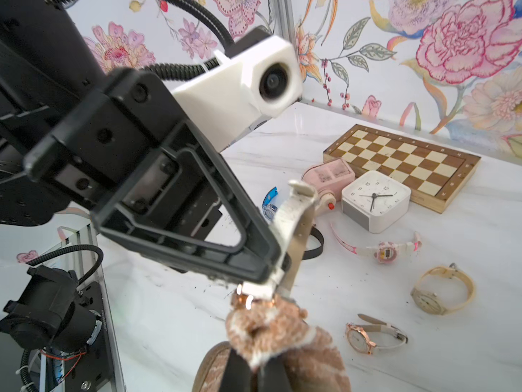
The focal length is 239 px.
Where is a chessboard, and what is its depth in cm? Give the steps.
Pixel: (402, 162)
Edge pixels: (343, 134), (462, 186)
Apparent span = sqrt((462 - 343)^2 + (186 - 134)^2) = 130 px
Actual span: about 24.4 cm
Distance = focal length * actual span / apparent span = 239 * 24.4 / 130 = 44.9 cm
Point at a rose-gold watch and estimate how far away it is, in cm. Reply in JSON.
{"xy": [374, 336], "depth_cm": 30.7}
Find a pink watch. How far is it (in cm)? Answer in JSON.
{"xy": [384, 251], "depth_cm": 35.7}
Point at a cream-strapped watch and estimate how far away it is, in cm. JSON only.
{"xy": [443, 291], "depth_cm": 31.9}
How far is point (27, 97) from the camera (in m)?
0.126
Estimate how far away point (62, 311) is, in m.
0.345
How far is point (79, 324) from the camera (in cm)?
38.4
